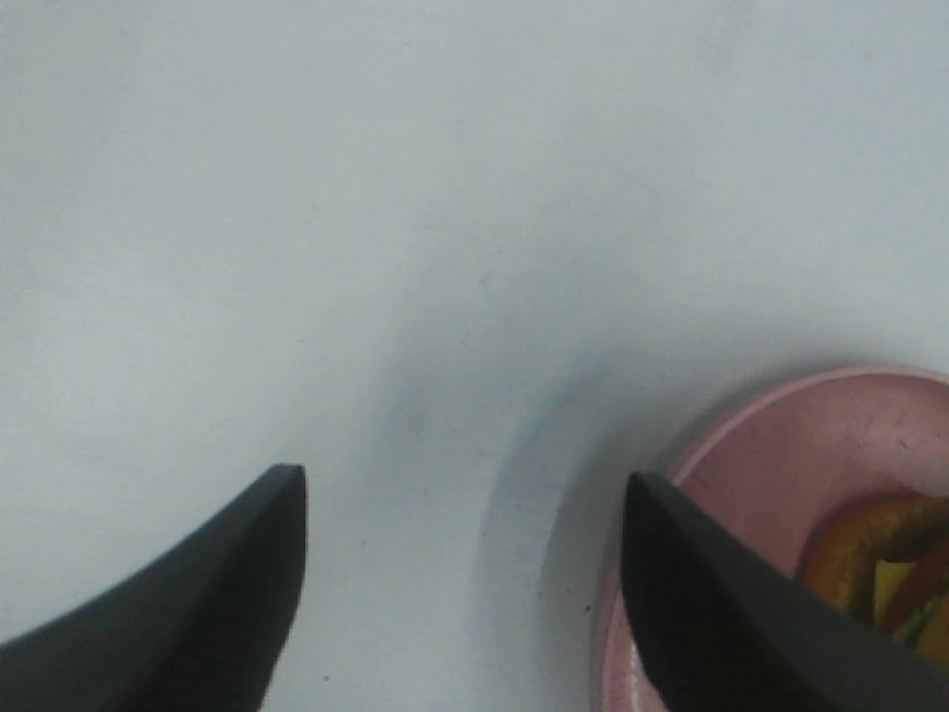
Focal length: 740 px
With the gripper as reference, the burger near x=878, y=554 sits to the right.
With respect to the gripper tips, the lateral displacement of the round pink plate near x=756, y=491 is 10 cm to the right.
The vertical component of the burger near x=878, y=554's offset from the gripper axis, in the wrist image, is 9 cm down.
